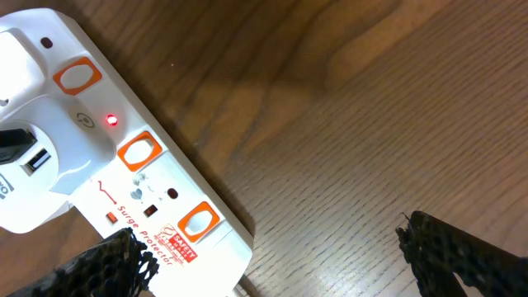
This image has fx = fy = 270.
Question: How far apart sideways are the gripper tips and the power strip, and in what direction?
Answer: Roughly 6.5 centimetres to the left for the power strip.

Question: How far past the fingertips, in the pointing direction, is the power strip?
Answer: Roughly 5.8 centimetres ahead of the tips.

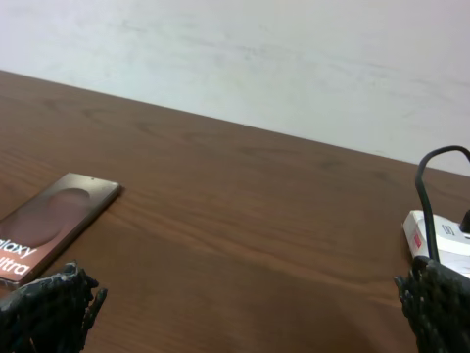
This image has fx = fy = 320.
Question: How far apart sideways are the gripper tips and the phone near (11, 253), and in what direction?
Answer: Roughly 20.3 centimetres to the left for the phone.

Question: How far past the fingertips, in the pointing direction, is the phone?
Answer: Roughly 15.0 centimetres ahead of the tips.

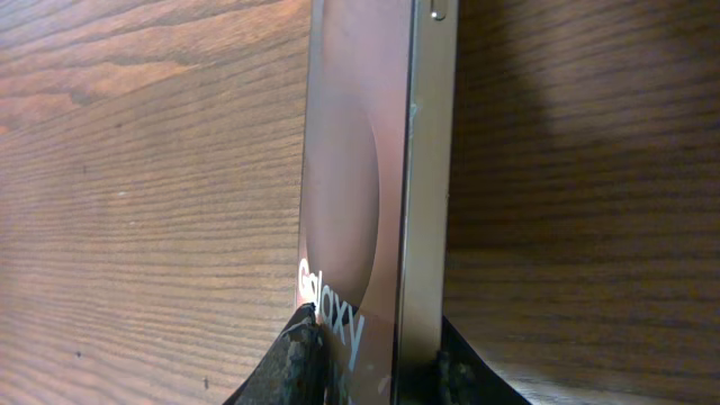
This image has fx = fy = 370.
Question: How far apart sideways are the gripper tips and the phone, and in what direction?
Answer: Roughly 0.5 centimetres to the right for the phone.

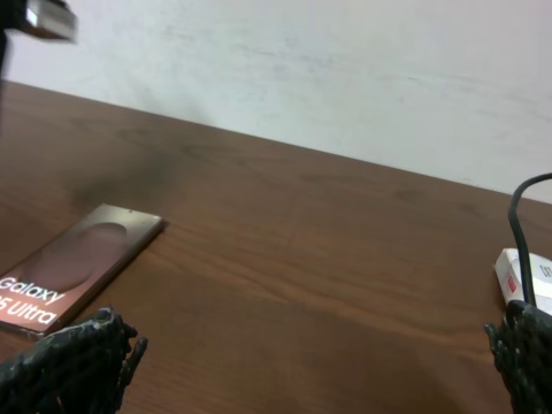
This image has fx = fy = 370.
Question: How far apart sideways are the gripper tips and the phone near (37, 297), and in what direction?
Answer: Roughly 20.2 centimetres to the left for the phone.

